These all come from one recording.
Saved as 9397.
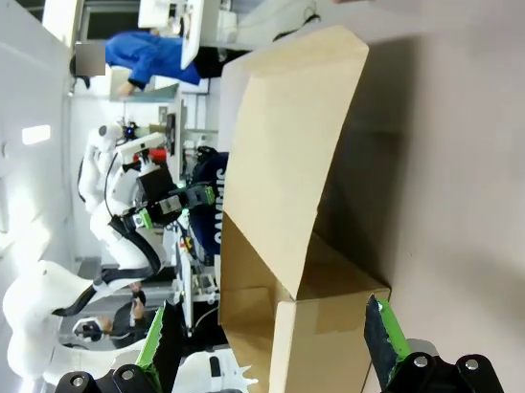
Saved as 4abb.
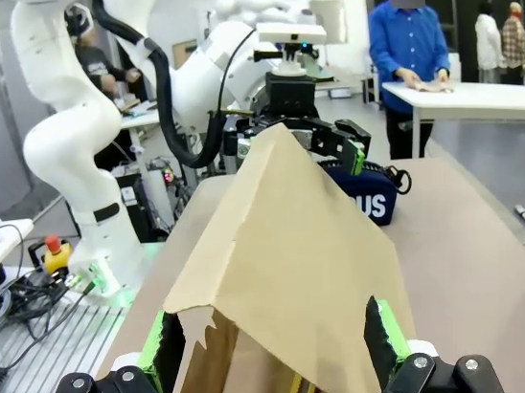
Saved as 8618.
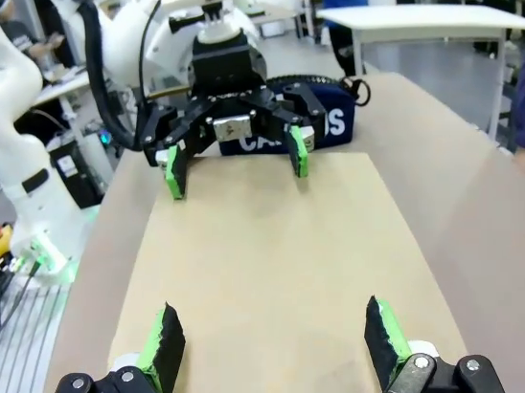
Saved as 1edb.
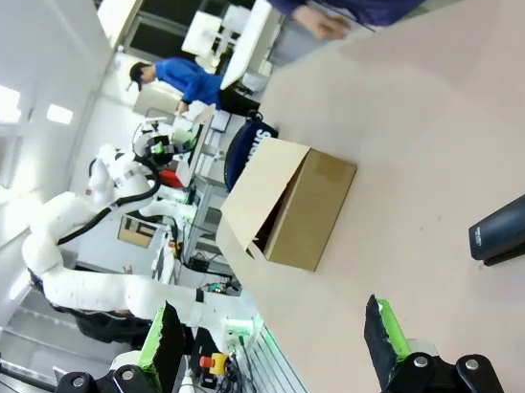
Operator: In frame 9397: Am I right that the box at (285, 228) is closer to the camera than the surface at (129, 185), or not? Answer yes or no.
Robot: Yes.
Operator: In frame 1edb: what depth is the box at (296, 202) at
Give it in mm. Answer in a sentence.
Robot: The depth is 499 mm.
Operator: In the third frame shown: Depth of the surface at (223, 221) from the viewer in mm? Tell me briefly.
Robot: 220 mm, roughly.
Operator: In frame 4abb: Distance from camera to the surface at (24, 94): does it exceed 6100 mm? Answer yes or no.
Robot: No.
